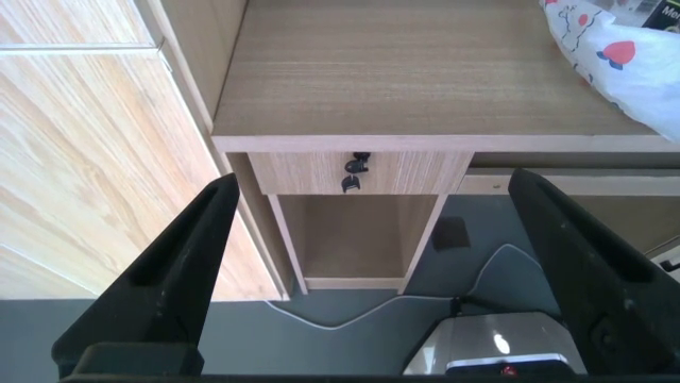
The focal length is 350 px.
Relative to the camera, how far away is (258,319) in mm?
997

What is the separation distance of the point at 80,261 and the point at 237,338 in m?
0.44

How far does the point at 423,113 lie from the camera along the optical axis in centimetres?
41.9

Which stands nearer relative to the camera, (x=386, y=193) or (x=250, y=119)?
(x=250, y=119)

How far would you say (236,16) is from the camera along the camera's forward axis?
495 mm

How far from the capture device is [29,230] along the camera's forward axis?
614 millimetres

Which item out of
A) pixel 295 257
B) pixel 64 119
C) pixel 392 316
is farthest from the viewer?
pixel 392 316

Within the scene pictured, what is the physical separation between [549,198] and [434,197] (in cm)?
50.5

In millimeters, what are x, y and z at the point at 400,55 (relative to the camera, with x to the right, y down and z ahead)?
(80, -201, 476)

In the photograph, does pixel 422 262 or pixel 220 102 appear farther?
pixel 422 262

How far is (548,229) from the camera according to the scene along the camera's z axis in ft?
0.34

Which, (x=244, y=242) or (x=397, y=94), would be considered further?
(x=244, y=242)

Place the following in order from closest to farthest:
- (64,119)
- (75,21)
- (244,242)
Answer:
(75,21) < (64,119) < (244,242)

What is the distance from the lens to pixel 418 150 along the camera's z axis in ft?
1.37

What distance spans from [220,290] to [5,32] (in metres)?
0.74

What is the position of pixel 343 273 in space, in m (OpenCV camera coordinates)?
(0.005, 0.195, 0.946)

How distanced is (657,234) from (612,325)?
2.945ft

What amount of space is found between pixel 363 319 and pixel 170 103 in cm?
80.7

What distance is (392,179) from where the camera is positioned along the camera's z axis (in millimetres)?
499

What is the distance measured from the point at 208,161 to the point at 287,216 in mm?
238

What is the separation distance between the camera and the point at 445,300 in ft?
3.34

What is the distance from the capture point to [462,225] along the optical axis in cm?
113.7

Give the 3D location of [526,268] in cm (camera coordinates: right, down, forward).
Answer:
(56.6, 20.3, 106.8)
